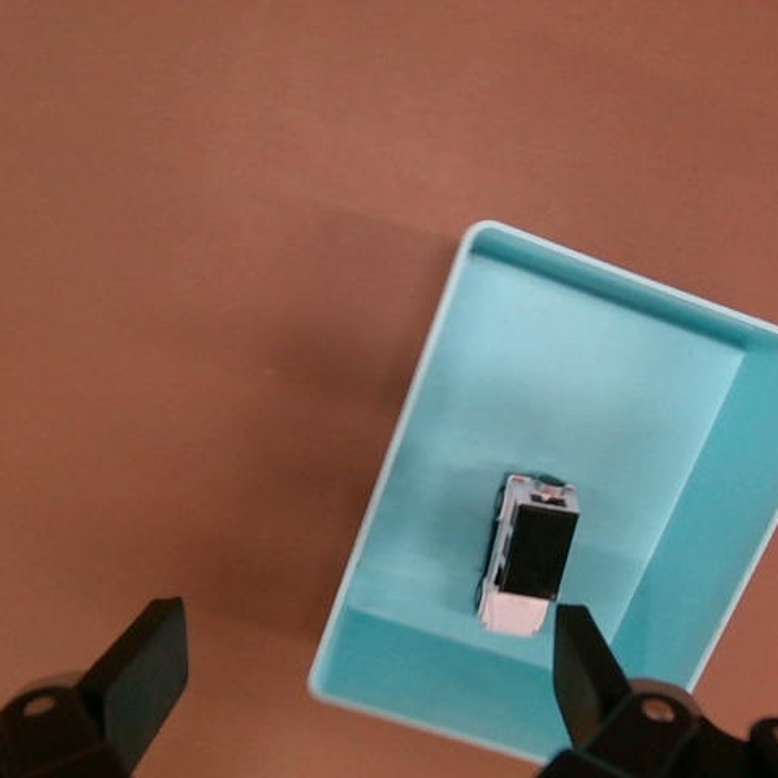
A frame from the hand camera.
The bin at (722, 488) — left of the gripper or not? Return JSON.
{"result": false}
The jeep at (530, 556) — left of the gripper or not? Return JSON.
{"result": false}
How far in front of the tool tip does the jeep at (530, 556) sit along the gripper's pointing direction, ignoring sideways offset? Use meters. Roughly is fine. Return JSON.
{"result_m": 0.26}
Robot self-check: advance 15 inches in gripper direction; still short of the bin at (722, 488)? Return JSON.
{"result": false}
